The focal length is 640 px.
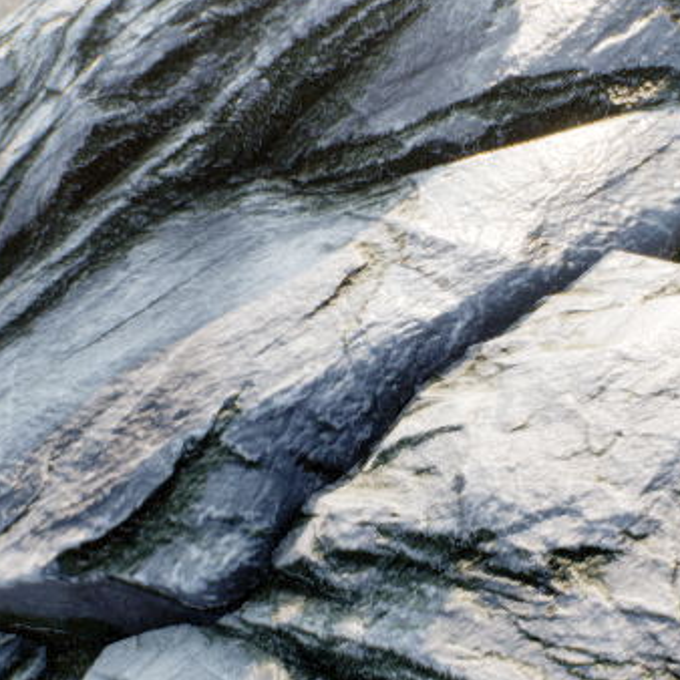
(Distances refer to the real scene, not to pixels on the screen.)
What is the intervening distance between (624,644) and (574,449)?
1165mm

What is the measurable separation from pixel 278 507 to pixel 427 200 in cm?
382

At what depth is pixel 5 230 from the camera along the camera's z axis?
10.1 metres

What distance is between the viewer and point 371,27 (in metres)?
9.47

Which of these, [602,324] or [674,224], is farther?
[674,224]

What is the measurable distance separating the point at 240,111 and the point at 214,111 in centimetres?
35

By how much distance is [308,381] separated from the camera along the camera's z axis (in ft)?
19.3

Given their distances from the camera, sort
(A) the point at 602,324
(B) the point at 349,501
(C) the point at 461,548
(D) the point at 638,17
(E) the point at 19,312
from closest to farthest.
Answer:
1. (C) the point at 461,548
2. (A) the point at 602,324
3. (B) the point at 349,501
4. (D) the point at 638,17
5. (E) the point at 19,312

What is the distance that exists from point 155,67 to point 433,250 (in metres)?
5.75

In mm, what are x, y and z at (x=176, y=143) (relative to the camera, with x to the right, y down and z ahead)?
(-2199, -2723, 9411)

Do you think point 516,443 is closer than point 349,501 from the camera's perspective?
Yes

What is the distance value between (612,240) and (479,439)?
2.49 meters

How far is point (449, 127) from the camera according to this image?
811 cm

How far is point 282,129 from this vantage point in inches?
377

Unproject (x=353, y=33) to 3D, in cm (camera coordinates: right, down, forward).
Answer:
(25, -445, 944)

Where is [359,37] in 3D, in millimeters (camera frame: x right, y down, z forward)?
(337, -4410, 9476)

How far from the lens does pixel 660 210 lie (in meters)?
5.59

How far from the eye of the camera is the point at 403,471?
4.80 metres

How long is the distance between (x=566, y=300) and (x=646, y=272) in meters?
0.69

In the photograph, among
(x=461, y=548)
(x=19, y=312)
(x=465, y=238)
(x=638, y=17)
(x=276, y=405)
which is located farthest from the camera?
(x=19, y=312)

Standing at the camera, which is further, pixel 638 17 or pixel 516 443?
pixel 638 17

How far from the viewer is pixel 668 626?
113 inches

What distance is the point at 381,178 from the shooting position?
8.53m
